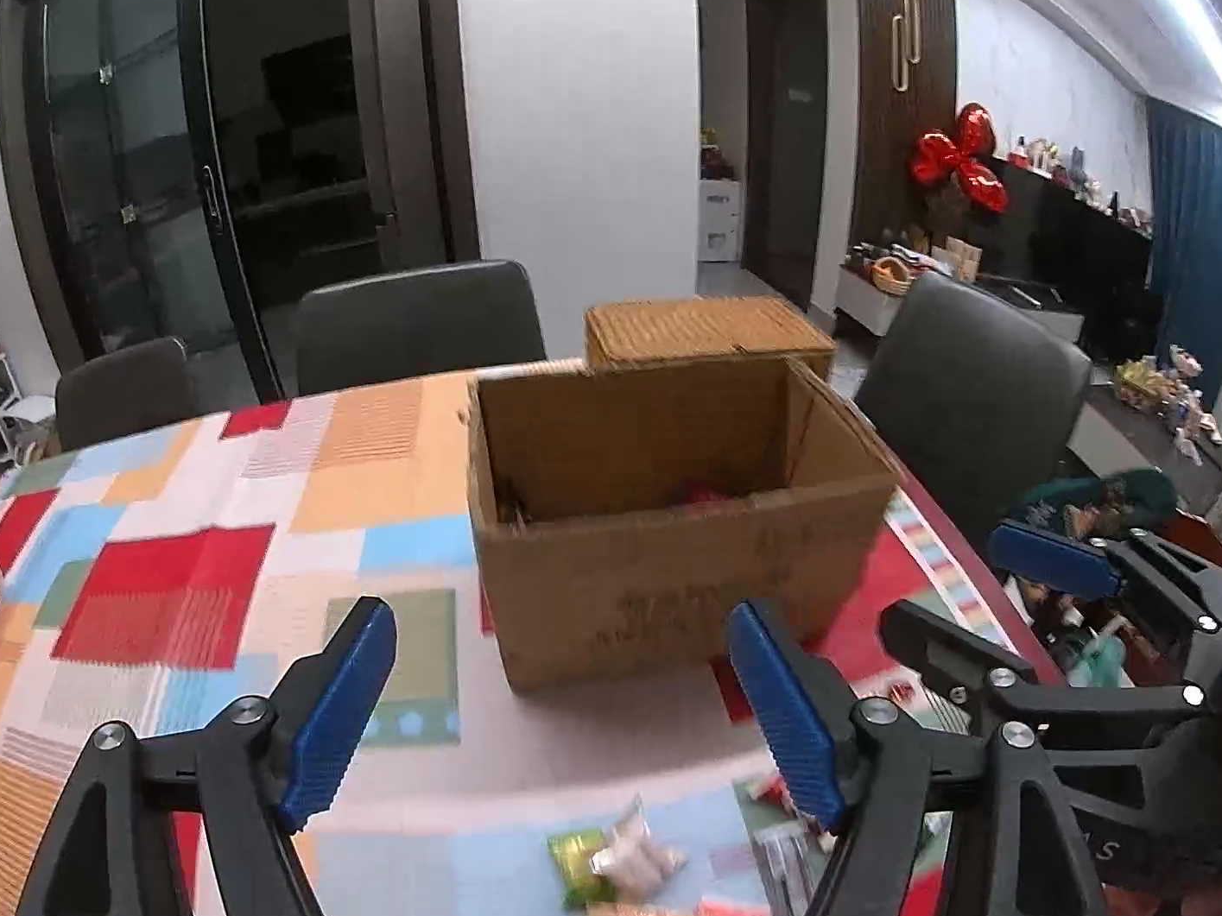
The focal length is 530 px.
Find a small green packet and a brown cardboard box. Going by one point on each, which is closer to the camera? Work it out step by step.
Small green packet: pixel (575, 847), depth ≈ 23.5 cm
Brown cardboard box: pixel (618, 578), depth ≈ 26.0 cm
Compare the depths: 23.5 < 26.0
Closer: small green packet
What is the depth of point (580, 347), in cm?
154.0
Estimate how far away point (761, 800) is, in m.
0.26
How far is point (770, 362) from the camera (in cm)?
36.2
